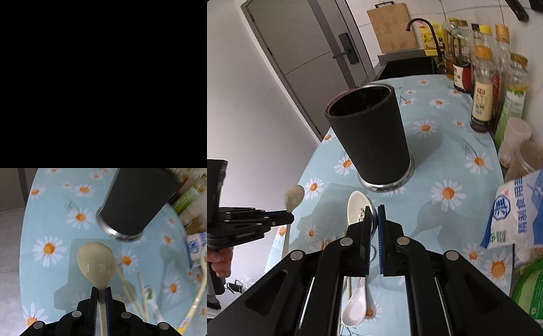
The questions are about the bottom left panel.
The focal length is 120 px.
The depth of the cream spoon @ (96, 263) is 11.9 cm.
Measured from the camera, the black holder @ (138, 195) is 16.7 cm away.
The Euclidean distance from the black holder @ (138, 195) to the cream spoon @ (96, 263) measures 12.3 cm.
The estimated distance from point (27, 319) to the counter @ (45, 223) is 18.6 cm.
